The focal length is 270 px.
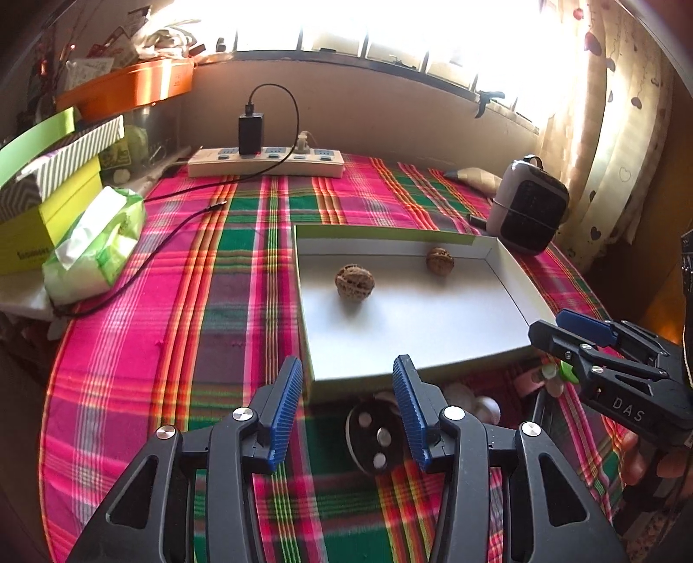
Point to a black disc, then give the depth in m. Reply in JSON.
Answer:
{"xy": [374, 437], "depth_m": 0.134}

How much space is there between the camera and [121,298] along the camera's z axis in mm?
178

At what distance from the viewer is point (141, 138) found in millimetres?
297

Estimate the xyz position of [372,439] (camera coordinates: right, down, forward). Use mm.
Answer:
(14, 80, 133)

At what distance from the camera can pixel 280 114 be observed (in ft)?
1.529

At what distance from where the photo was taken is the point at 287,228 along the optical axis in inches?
10.91

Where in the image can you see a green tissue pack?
(95, 247)

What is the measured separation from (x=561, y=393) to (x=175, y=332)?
0.348m

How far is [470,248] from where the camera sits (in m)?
0.288

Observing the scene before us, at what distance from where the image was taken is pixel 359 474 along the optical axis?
0.133m

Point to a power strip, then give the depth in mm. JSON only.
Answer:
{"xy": [266, 162], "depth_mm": 358}

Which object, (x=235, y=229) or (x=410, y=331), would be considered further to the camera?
(x=235, y=229)

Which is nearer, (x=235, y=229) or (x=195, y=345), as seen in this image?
(x=195, y=345)

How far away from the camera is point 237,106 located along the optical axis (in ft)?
1.409

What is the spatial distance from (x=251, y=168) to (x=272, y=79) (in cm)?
25.8

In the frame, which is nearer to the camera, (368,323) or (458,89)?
(368,323)

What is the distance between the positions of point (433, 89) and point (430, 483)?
0.681m

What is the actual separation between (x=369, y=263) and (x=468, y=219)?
0.762 ft

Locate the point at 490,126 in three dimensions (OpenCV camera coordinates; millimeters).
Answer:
(369, -430, 510)

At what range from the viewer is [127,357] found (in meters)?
0.147
